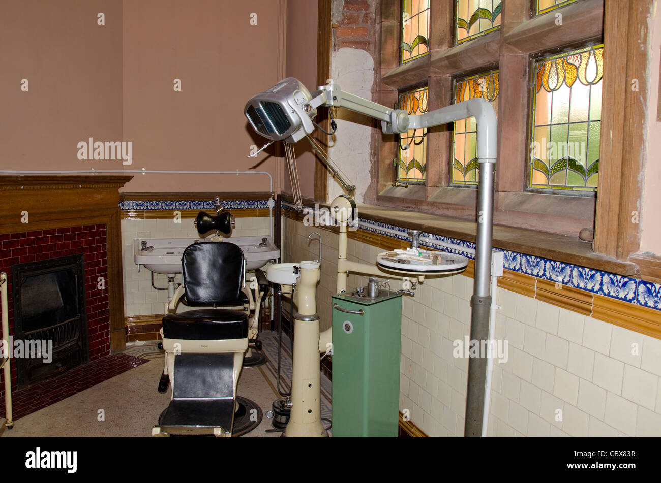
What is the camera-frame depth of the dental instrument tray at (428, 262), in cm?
221.3
